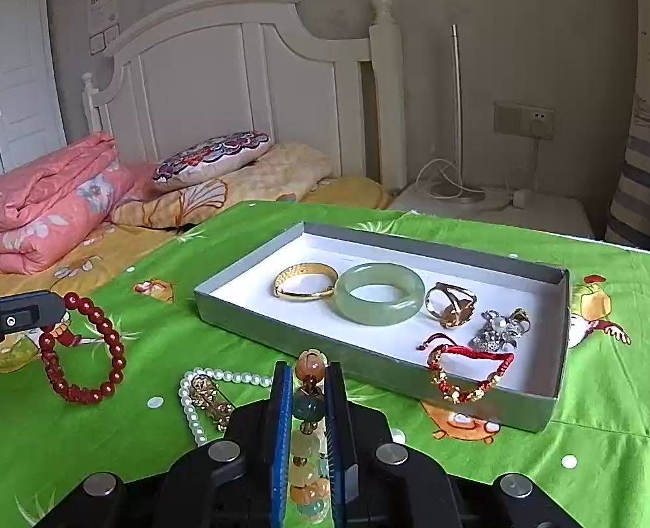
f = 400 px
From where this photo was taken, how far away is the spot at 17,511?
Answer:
Approx. 6.3 inches
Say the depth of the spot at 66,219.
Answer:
Approx. 37.9 inches
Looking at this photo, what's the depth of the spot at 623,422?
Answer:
Approx. 7.6 inches
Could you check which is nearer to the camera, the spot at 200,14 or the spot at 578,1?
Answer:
The spot at 578,1
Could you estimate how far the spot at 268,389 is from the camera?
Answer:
Approx. 10.4 inches
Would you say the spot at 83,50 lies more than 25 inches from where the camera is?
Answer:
Yep
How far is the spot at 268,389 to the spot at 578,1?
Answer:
Approx. 45.5 inches
